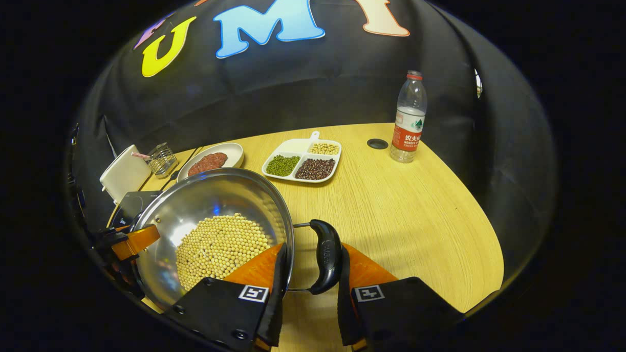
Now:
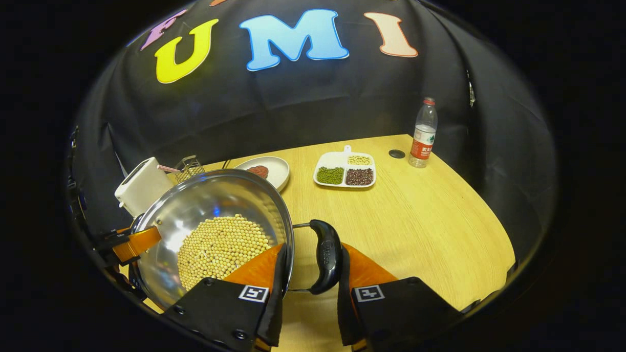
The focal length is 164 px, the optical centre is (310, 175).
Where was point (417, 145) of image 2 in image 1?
[399, 131]
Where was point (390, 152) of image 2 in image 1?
[369, 142]
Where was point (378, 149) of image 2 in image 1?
[354, 137]
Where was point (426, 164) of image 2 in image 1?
[413, 158]
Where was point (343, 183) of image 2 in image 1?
[291, 175]
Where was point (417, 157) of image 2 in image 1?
[401, 149]
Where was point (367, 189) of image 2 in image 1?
[321, 185]
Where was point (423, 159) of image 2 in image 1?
[408, 151]
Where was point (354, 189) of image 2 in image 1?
[305, 183]
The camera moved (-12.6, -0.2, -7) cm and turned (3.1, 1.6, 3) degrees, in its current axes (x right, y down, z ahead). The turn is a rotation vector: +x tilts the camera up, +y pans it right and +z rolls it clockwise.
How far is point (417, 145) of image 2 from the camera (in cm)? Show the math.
Same point in image 1: (399, 131)
Lens distortion: too large to triangulate
Estimated depth ≈ 38.5 cm
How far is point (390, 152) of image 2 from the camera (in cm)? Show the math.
Same point in image 1: (369, 142)
Lens distortion: too large to triangulate
Estimated depth ≈ 51.6 cm
